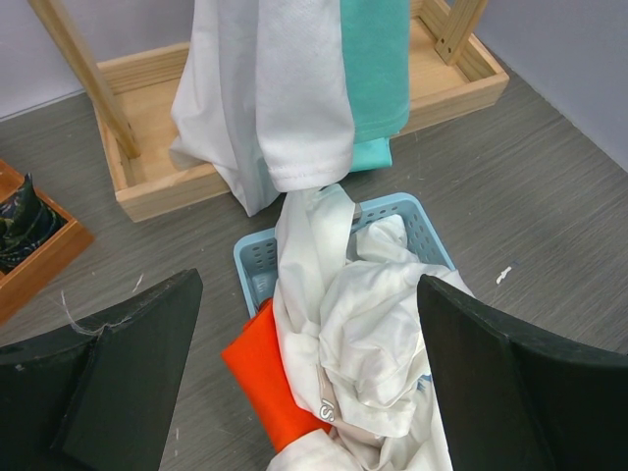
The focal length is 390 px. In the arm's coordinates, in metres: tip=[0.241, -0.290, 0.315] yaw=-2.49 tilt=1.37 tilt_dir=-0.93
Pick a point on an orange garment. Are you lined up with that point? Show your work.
Orange garment: at (253, 357)
Where the gripper would land if lowered straight down: (297, 364)
Error right in the image ≈ -0.036 m
Error up in the image ≈ 0.005 m
Image right, in the arm's axes = (cos(yaw), sin(yaw)) = (cos(-2.49), sin(-2.49)) = (-0.795, -0.606)
Image up, in the arm's axes = (-sin(yaw), cos(yaw)) = (0.606, -0.795)
Move = error right × image right + error up × image up = -0.036 × (-0.795, -0.606) + 0.005 × (0.606, -0.795) = (0.032, 0.018) m
New position = tip + move = (0.241, -0.290) + (0.032, 0.018) = (0.273, -0.272) m
Length of the move = √(0.032² + 0.018²) = 0.037 m
Lined up (within 0.02 m)? 0.037 ≥ 0.02, so no
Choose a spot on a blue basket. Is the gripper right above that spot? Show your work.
Blue basket: at (256, 249)
Where the gripper would land if lowered straight down: (297, 364)
Error right in the image ≈ -0.045 m
Error up in the image ≈ 0.122 m
Image right, in the arm's axes = (cos(yaw), sin(yaw)) = (cos(-2.49), sin(-2.49)) = (-0.795, -0.606)
Image up, in the arm's axes = (-sin(yaw), cos(yaw)) = (0.606, -0.795)
Move = error right × image right + error up × image up = -0.045 × (-0.795, -0.606) + 0.122 × (0.606, -0.795) = (0.110, -0.070) m
New position = tip + move = (0.241, -0.290) + (0.110, -0.070) = (0.351, -0.360) m
Length of the move = √(0.110² + (-0.070)²) = 0.130 m
Lined up (within 0.02 m)? 0.130 ≥ 0.02, so no
